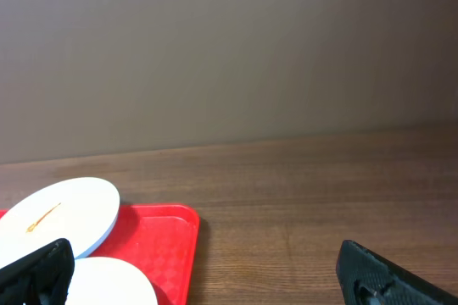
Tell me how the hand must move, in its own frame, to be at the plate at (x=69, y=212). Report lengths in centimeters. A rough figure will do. Left by 22 centimeters; down by 19 centimeters; forward by 28 centimeters
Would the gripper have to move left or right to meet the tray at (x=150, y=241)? Left
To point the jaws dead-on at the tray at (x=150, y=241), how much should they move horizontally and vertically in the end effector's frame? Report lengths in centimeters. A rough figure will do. Left by 7 centimeters; down by 19 centimeters
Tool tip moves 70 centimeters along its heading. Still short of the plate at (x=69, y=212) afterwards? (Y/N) N
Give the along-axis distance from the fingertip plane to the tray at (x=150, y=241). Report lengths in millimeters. Roughly 212 millimeters
